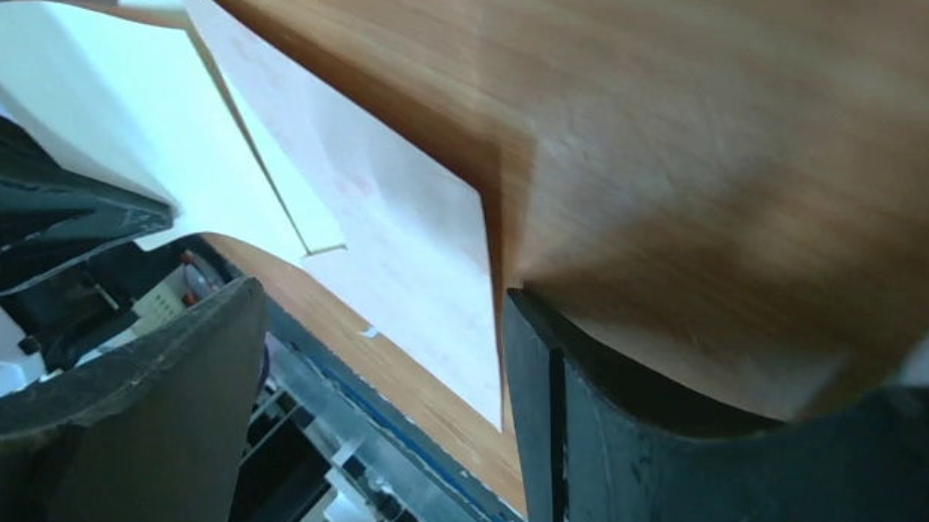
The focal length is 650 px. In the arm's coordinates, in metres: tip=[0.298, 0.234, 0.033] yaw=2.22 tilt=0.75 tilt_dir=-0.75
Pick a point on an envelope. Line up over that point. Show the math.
Envelope: at (408, 222)
Going straight down, the gripper lands at: (440, 237)
Offset right in the picture ≈ -0.011 m
Offset up in the picture ≈ -0.004 m
Picture right, in the arm's axes = (cos(yaw), sin(yaw)) = (cos(2.22), sin(2.22)) = (-0.605, 0.797)
Picture up, in the arm's axes = (-sin(yaw), cos(yaw)) = (-0.797, -0.605)
Move = offset right × picture right + offset up × picture up = -0.011 × (-0.605, 0.797) + (-0.004) × (-0.797, -0.605) = (0.010, -0.006) m
Goal = tip + move = (0.298, 0.234) + (0.010, -0.006) = (0.308, 0.228) m
Distance to move = √(0.010² + (-0.006)²) = 0.012 m
Lined up before the move (within 0.02 m)? 0.012 < 0.02, so yes
